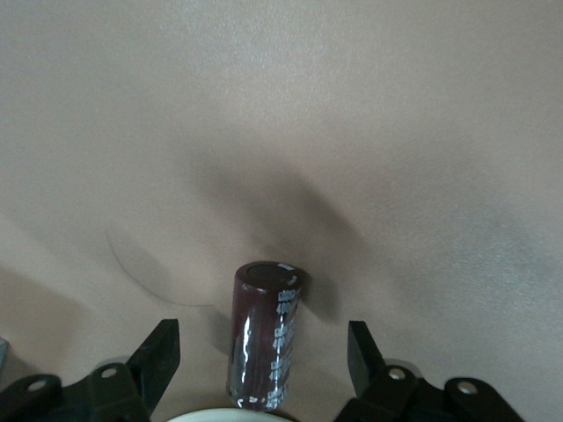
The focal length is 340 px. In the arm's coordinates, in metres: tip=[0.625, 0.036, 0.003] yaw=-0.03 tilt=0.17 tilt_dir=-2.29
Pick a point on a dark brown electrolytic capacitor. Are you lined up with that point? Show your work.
Dark brown electrolytic capacitor: at (266, 338)
Spot straight below the gripper: (262, 343)
Error right in the image ≈ 0.005 m
Error up in the image ≈ 0.014 m
Image right, in the arm's axes = (cos(yaw), sin(yaw)) = (cos(-0.03), sin(-0.03)) = (1.000, -0.030)
Image up, in the arm's axes = (-sin(yaw), cos(yaw)) = (0.030, 1.000)
Move = error right * image right + error up * image up = 0.005 * (1.000, -0.030) + 0.014 * (0.030, 1.000) = (0.005, 0.014) m
Goal = tip + move = (0.625, 0.036) + (0.005, 0.014) = (0.630, 0.050) m
Length of the move = sqrt(0.005^2 + 0.014^2) = 0.015 m
Lined up (within 0.02 m)? 0.015 < 0.02, so yes
